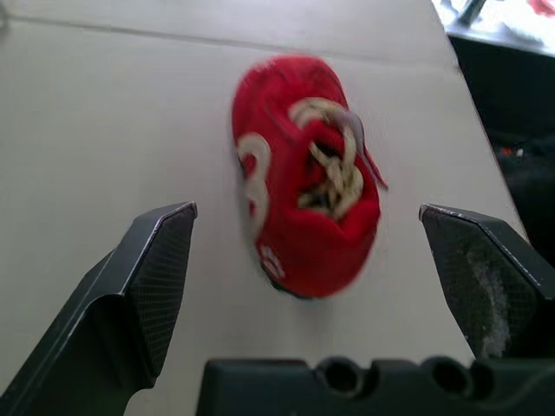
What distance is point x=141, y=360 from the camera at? Its depth is about 6.6 cm.
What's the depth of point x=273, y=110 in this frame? Looks like 14.6 cm.
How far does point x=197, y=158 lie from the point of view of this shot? Roughly 17.0 cm from the viewpoint.
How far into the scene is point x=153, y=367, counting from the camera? Around 6.8 cm.
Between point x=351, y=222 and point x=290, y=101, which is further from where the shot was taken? Point x=290, y=101 is farther.
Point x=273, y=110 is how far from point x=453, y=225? Around 9.0 cm, point to point.
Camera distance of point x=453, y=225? About 8.5 cm from the camera.
